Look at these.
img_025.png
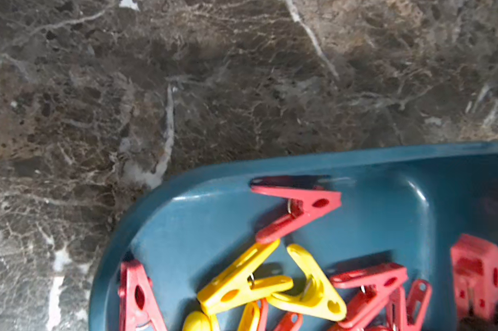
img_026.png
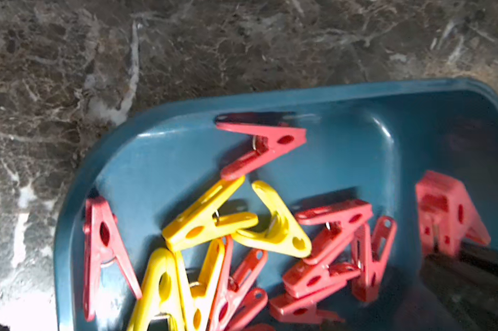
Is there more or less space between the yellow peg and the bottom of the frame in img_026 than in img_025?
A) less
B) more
B
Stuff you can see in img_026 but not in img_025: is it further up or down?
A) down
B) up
A
